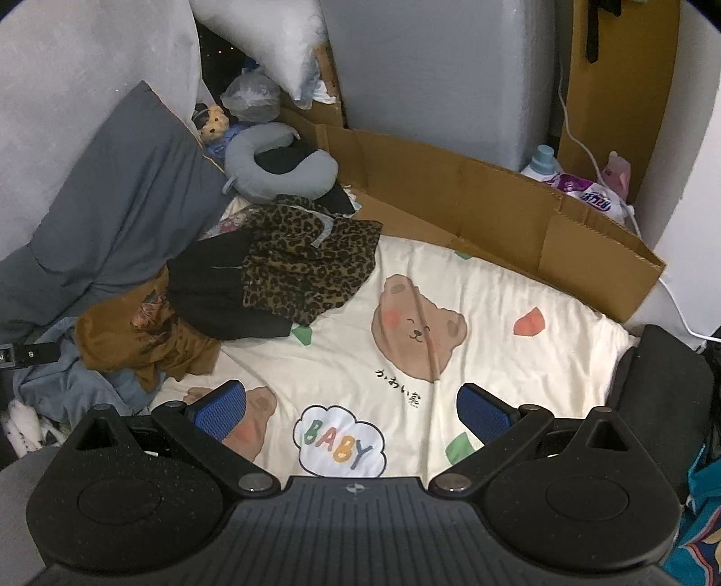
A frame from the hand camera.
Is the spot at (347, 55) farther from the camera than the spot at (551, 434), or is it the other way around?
spot at (347, 55)
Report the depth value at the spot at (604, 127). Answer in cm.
52.8
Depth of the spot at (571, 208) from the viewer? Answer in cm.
49.7
